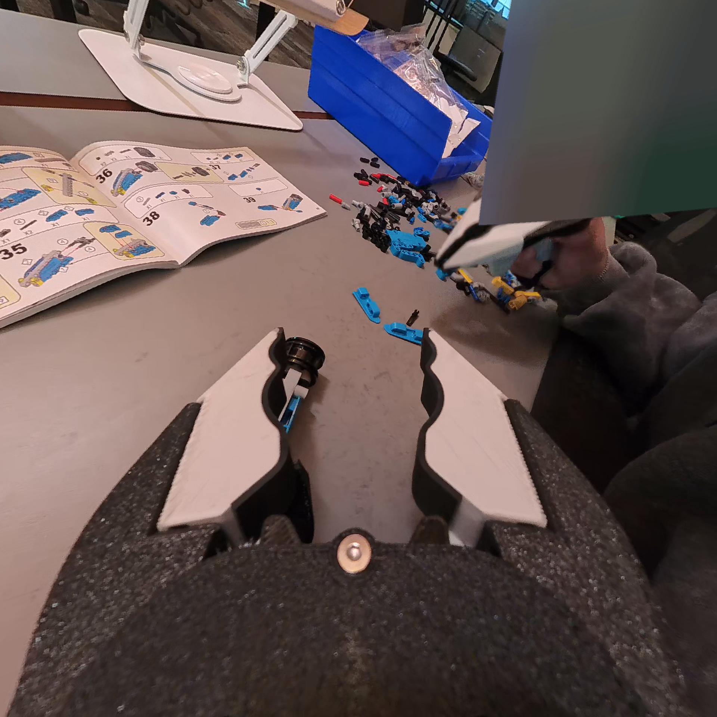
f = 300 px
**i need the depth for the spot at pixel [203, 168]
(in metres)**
Estimated at 0.293 m.

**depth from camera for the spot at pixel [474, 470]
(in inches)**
Somewhere near 2.8 in.

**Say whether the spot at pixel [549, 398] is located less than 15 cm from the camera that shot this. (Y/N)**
N.

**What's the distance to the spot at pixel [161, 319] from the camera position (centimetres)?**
19.9 cm, roughly.

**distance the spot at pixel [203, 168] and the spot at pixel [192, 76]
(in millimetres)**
I get 196 mm.

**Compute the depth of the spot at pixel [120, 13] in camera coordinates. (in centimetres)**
That's 183.8 cm.

